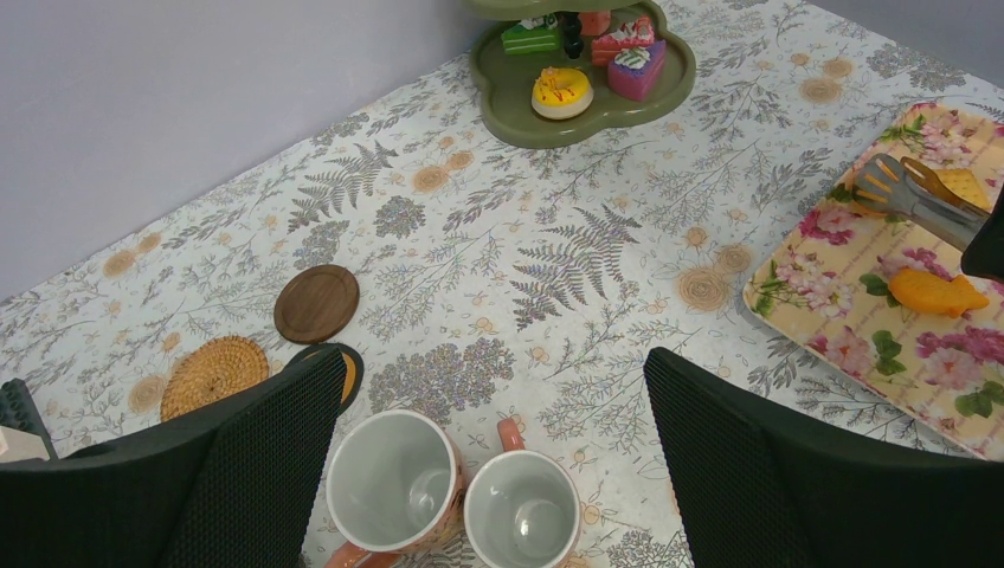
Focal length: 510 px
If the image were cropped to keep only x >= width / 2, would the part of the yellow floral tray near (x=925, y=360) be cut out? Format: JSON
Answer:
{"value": "no"}
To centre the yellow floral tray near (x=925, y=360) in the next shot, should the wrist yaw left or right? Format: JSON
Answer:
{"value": "right"}
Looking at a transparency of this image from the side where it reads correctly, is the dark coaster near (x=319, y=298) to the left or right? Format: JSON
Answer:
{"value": "left"}
